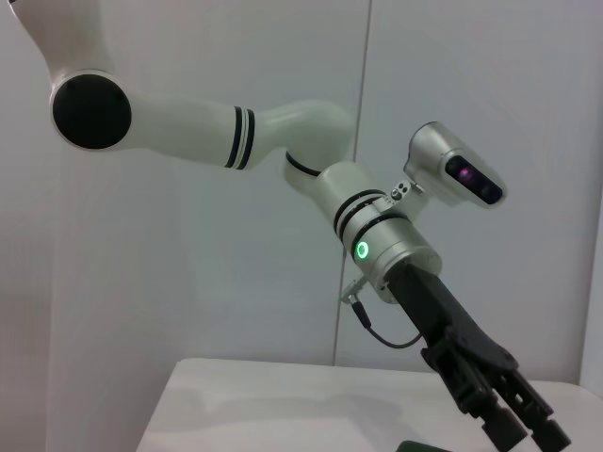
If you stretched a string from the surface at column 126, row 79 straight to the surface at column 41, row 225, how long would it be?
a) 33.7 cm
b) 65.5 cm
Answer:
b
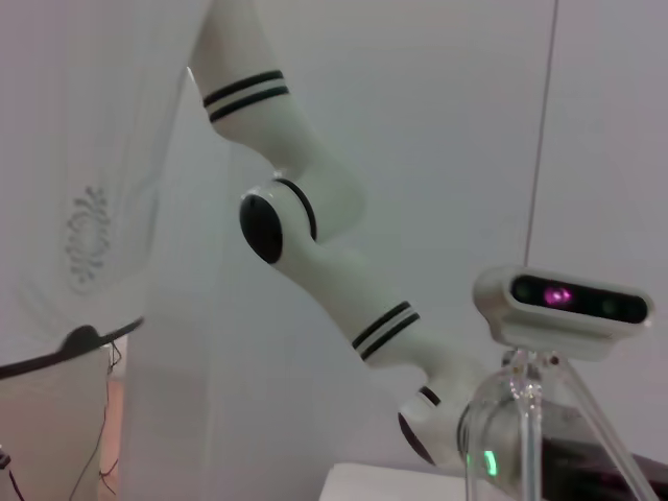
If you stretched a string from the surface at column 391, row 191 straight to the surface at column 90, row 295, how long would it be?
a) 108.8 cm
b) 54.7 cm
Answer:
b
